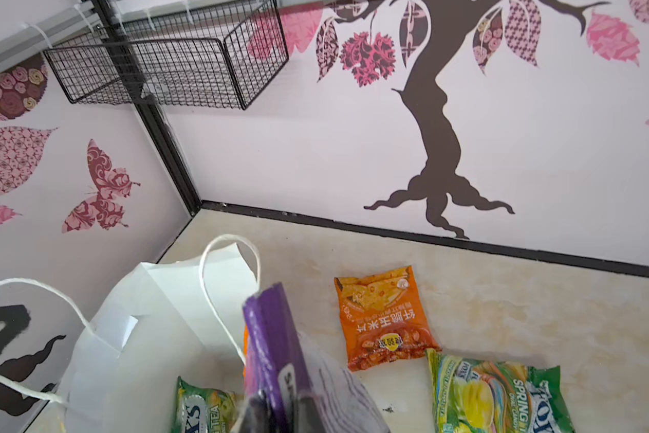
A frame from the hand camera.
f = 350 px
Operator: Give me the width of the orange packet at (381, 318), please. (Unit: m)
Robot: 0.127 m.
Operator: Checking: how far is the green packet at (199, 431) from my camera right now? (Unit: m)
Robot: 0.417 m.
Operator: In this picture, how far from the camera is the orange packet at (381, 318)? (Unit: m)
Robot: 0.535 m.
